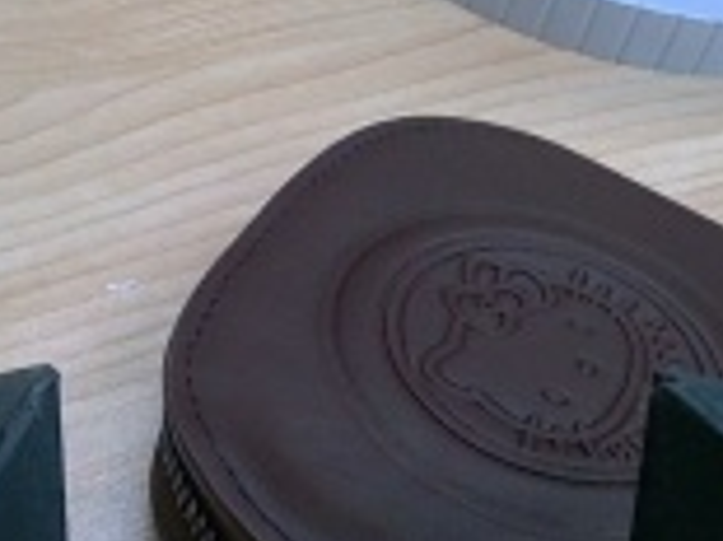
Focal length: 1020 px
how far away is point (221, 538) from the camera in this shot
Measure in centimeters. 12.3 centimeters
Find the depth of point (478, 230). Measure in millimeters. 164 millimeters
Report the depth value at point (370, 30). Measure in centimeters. 25.3 centimeters
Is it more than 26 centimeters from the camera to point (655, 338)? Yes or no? no
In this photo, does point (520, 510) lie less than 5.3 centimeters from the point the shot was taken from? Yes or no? no
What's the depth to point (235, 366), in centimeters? 13.1 centimeters
